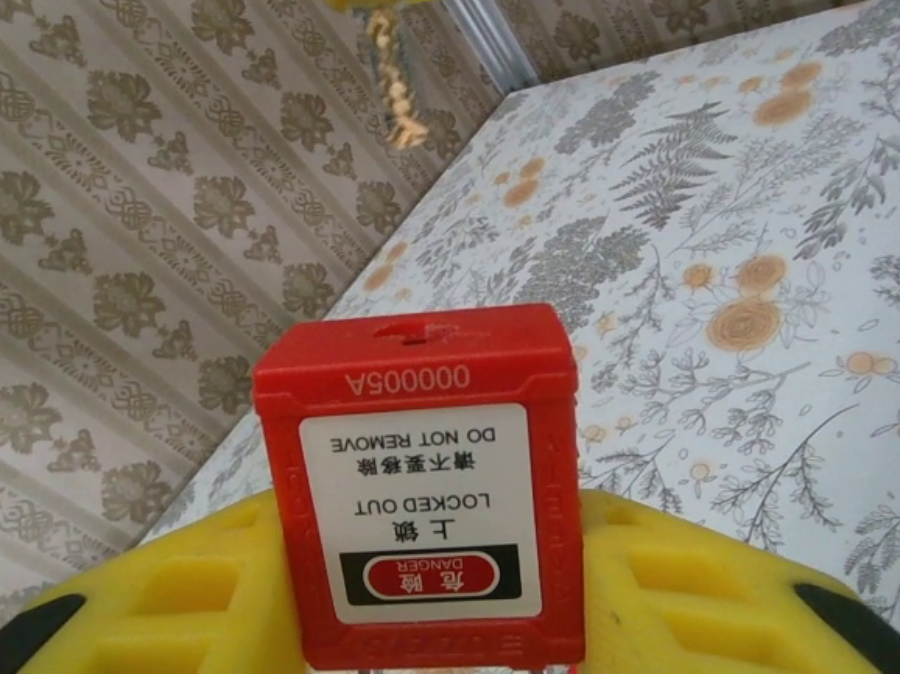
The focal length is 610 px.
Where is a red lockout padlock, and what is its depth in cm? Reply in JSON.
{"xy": [422, 428], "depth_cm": 7.2}
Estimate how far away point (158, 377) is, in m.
0.628
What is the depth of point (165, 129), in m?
0.614
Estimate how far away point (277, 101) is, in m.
0.681
